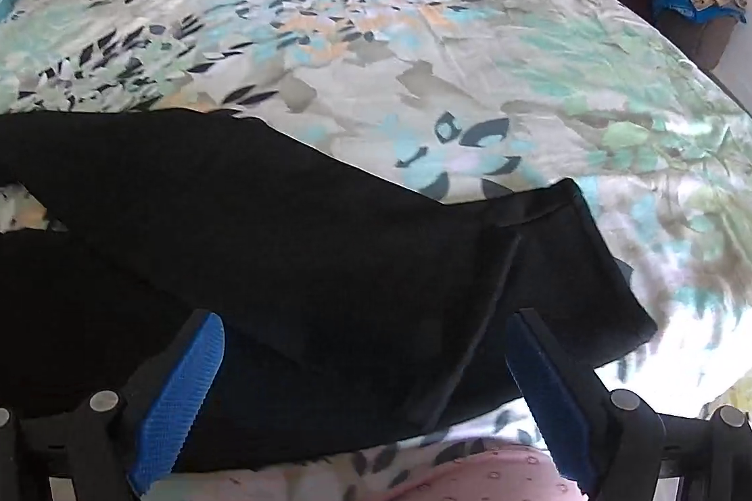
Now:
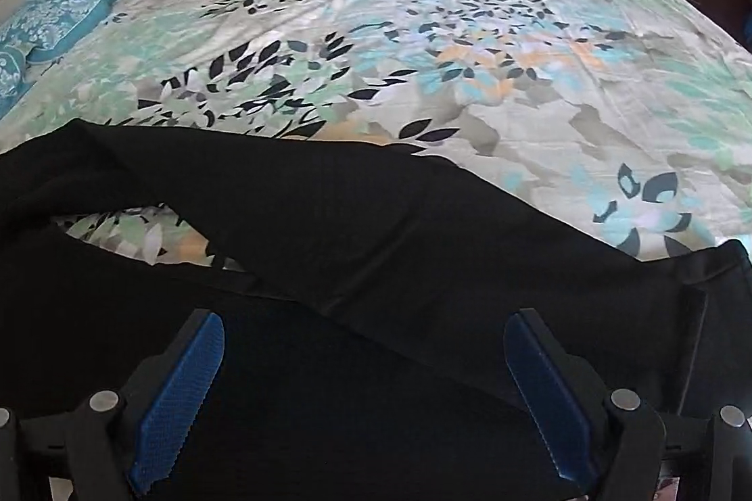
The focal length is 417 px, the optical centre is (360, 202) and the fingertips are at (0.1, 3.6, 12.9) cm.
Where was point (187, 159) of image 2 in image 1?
[39, 139]
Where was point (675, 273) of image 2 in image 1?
[484, 214]
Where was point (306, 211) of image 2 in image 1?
[118, 173]
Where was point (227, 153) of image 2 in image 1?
[69, 130]
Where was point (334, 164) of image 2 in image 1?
[147, 129]
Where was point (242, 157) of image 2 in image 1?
[79, 132]
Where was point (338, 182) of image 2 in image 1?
[148, 145]
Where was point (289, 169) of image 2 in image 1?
[113, 138]
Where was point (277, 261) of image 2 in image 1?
[90, 219]
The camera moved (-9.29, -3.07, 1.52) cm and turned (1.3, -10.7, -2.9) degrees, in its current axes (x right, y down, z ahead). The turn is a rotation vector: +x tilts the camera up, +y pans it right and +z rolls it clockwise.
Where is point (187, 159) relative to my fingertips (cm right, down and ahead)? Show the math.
Same point in image 1: (39, 139)
Lens distortion: too large to triangulate
Depth ≈ 33.9 cm
Right of the camera ≈ -15.1 cm
Down from the camera ≈ -3.7 cm
Offset = (right, down, depth) - fingertips = (-15.1, -3.7, 33.9) - (0.1, 3.6, 12.9) = (-15.2, -7.3, 21.0) cm
Would closing now pinch that exact spot? no
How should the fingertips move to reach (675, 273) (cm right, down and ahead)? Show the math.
Same point in image 1: (484, 214)
Lens distortion: too large to triangulate
Depth ≈ 22.8 cm
Right of the camera ≈ 22.1 cm
Down from the camera ≈ 5.0 cm
Offset = (right, down, depth) - fingertips = (22.1, 5.0, 22.8) - (0.1, 3.6, 12.9) = (22.0, 1.4, 9.9) cm
Would closing now pinch that exact spot? no
